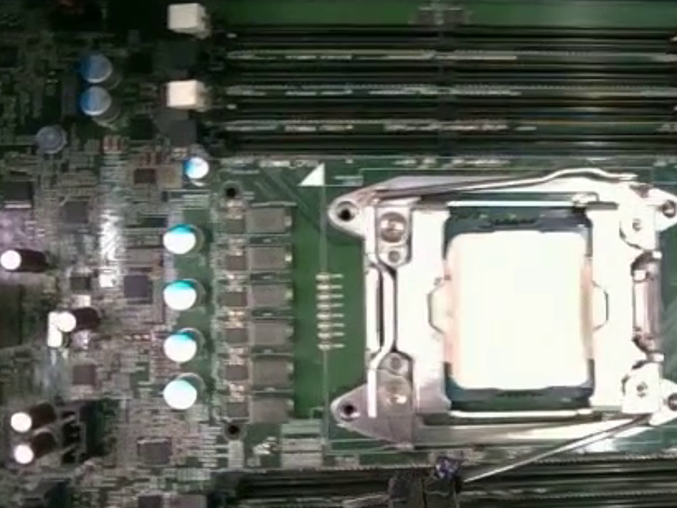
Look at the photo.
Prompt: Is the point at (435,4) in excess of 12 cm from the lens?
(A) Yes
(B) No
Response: (A) Yes

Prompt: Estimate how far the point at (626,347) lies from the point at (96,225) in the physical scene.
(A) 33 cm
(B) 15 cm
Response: (B) 15 cm

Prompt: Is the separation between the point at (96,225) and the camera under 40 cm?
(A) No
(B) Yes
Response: (B) Yes

